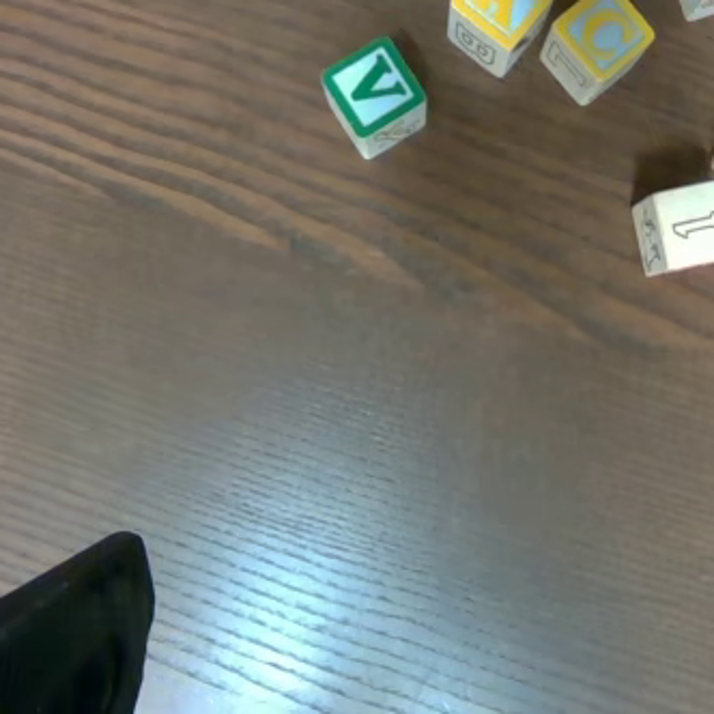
1. Should the TCP slide left or right to align with the pale block near (684, 220)? Reply in plain English.
I'd say right.
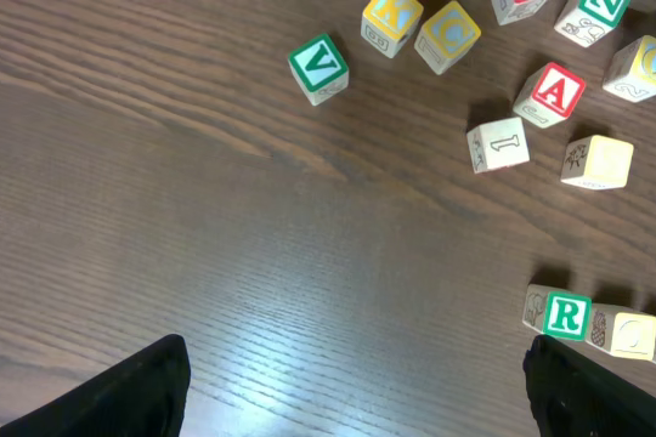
2. Should the TCP slide left or right to align with the pale block near (495, 138)? Reply in plain English.
I'd say right.
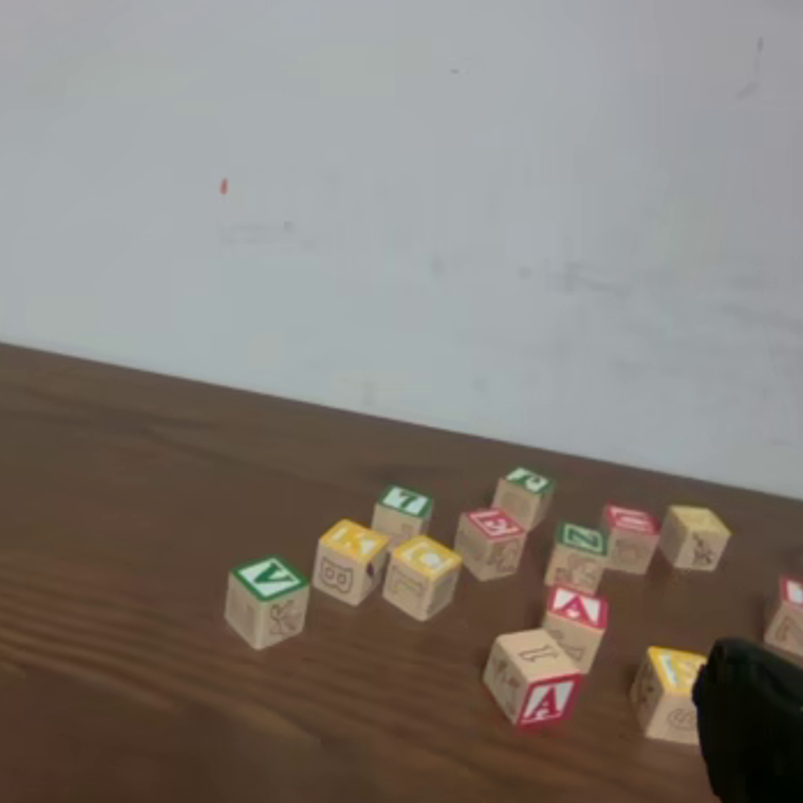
3. Should the TCP slide left or right to align with the yellow-faced cube near (668, 677)? Reply in plain English.
I'd say right.
